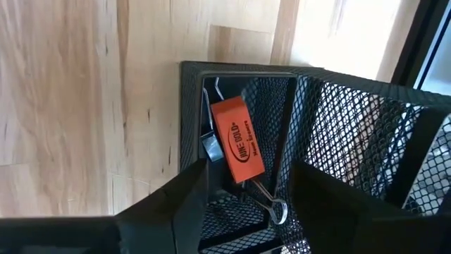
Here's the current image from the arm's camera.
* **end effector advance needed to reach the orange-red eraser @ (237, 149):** 1.2 in.
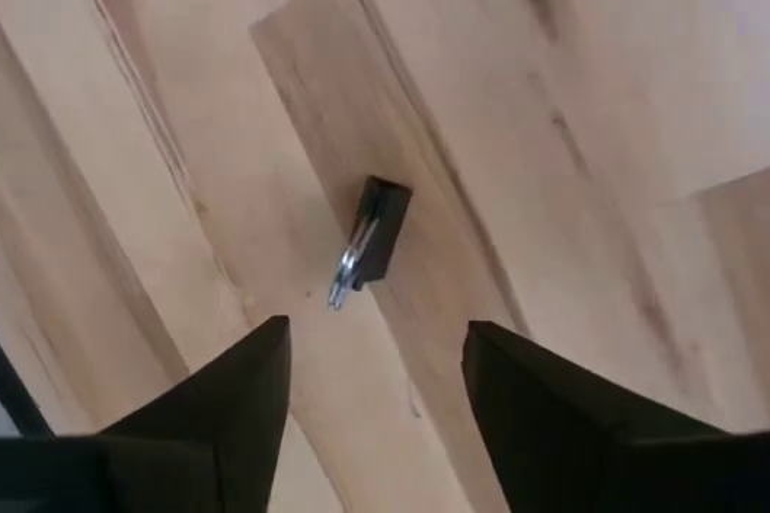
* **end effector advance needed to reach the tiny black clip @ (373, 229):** 1.9 in.
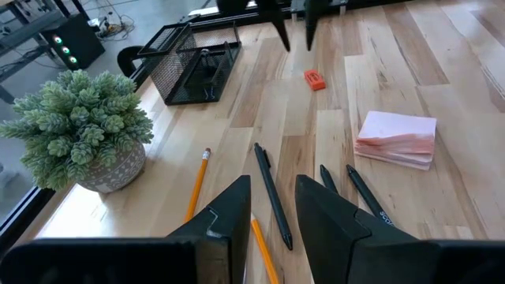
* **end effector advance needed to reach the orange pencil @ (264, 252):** 3.7 in.
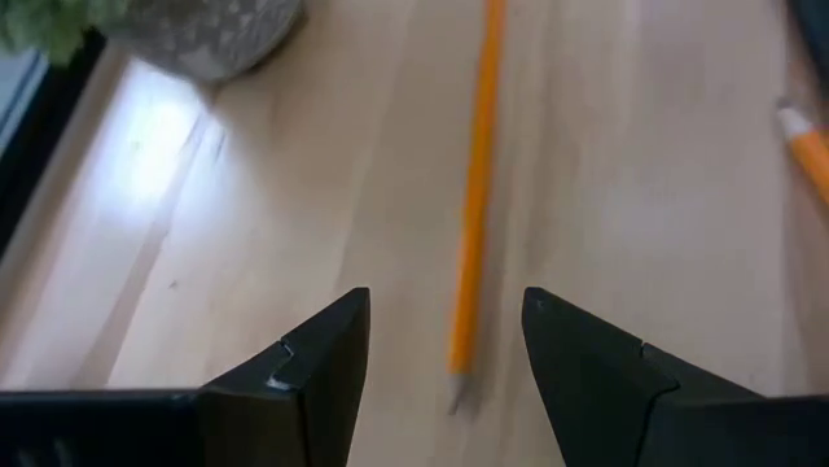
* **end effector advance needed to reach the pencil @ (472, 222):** 1.6 in.
